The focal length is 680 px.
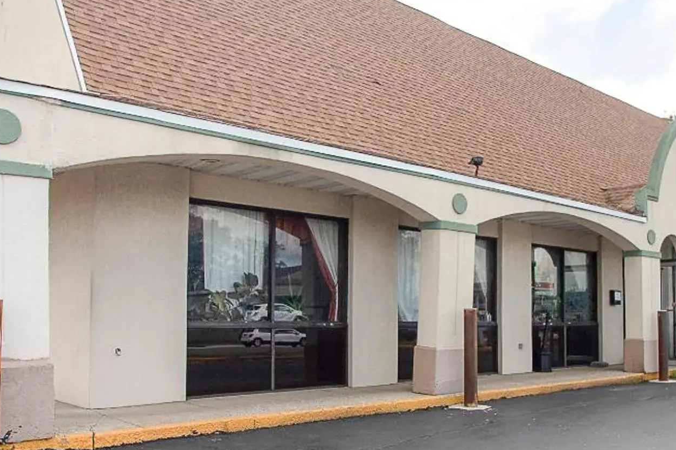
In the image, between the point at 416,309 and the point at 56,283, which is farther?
the point at 416,309

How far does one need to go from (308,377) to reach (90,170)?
5.00 meters

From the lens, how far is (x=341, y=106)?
12269 mm

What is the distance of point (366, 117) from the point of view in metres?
12.4

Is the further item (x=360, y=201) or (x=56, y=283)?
(x=360, y=201)

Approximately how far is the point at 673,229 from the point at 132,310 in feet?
43.6

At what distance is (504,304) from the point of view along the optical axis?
1495 centimetres

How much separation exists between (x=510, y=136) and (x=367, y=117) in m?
4.76

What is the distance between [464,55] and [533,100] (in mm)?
2325

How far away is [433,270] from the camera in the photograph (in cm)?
1157

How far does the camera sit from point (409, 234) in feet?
44.8

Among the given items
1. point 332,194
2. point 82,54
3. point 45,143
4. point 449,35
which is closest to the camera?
point 45,143

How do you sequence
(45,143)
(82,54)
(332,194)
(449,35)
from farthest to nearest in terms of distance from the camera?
1. (449,35)
2. (332,194)
3. (82,54)
4. (45,143)

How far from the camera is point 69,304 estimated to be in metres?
10.5

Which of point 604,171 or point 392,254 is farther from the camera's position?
point 604,171

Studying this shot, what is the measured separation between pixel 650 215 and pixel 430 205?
742 cm

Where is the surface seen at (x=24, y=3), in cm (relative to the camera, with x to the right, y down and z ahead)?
(-539, -381, 1294)

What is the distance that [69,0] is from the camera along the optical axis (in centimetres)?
1064

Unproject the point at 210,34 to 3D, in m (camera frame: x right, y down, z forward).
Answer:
(-2.05, -3.13, 11.97)

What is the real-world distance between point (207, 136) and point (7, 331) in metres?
3.37

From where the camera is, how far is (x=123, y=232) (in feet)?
34.2

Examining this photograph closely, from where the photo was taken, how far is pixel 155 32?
1110 cm

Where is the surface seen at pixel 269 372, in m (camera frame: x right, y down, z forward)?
(-1.14, 2.58, 11.72)
